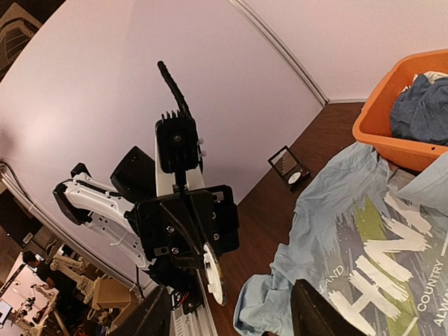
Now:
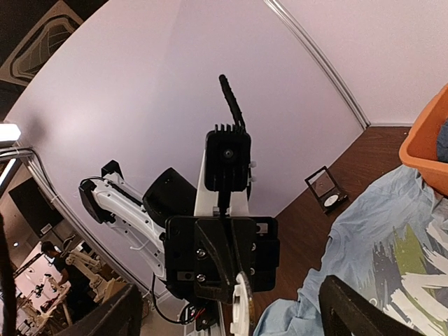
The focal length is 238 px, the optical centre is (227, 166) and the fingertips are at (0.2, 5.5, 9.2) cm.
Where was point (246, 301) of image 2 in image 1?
[215, 266]
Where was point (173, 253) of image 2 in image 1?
[146, 234]
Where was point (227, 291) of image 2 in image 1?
[199, 260]
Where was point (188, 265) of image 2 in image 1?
[162, 241]
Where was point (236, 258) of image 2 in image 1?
[200, 230]
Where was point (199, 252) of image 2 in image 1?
[168, 229]
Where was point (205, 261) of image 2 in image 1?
[175, 236]
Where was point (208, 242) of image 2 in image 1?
[175, 220]
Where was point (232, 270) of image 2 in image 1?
[199, 241]
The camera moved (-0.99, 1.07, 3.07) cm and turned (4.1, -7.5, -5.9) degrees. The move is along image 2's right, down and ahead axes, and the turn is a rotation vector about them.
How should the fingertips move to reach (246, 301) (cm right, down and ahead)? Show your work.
Match in image 1: (215, 266)
Lens distortion: too large to triangulate
Estimated depth ≈ 9.8 cm
Right of the camera ≈ 0.9 cm
Down from the camera ≈ 6.3 cm
From the fingertips = (right, down, depth) - fingertips = (0.9, 6.3, 9.8) - (0.2, 5.5, 9.2) = (0.7, 0.8, 0.6) cm
Would closing now pinch that exact spot? maybe
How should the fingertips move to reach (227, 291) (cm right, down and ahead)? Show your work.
Match in image 1: (199, 260)
Lens distortion: too large to triangulate
Estimated depth ≈ 11.9 cm
Right of the camera ≈ 0.0 cm
Down from the camera ≈ 6.9 cm
From the fingertips = (right, down, depth) - fingertips = (0.0, 6.9, 11.9) - (0.2, 5.5, 9.2) = (-0.2, 1.4, 2.7) cm
Would closing now pinch that exact spot? no
